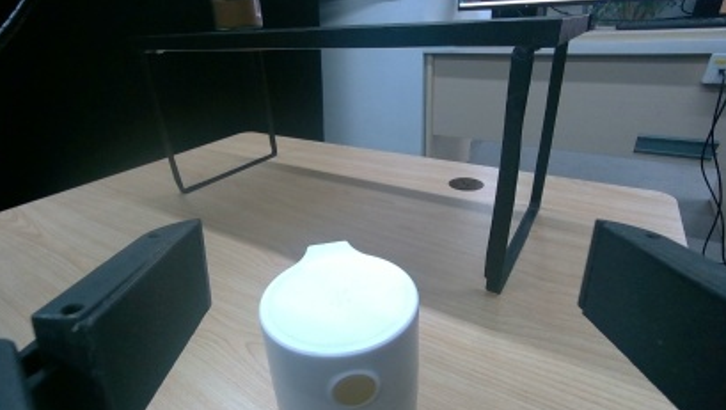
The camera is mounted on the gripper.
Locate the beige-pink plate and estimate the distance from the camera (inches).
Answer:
not in the image
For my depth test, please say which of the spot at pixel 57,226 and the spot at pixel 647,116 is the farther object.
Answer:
spot at pixel 647,116
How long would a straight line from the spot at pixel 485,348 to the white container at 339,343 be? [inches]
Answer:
9.7
